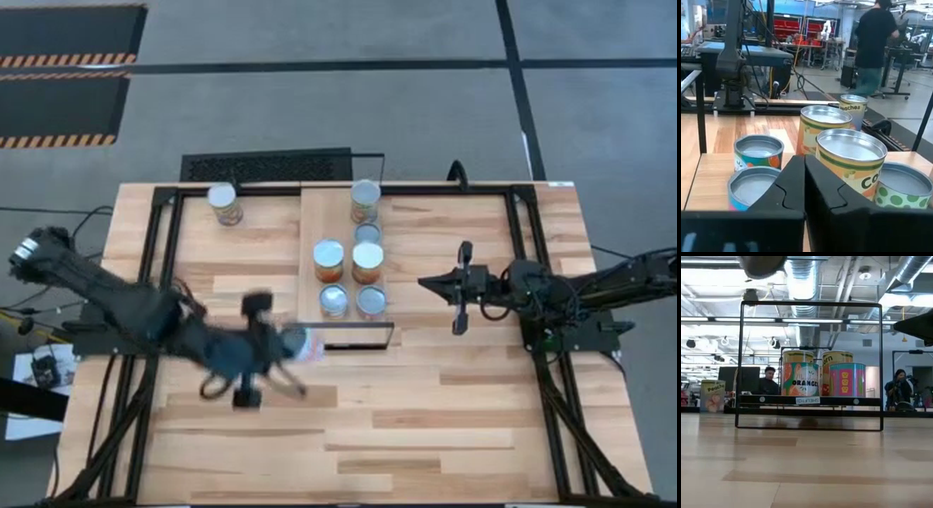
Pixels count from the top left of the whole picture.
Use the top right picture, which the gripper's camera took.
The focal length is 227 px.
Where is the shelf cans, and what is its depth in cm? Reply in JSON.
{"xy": [849, 157], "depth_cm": 20.4}
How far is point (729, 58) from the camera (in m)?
0.614
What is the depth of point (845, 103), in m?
0.596
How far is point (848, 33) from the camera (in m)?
4.345
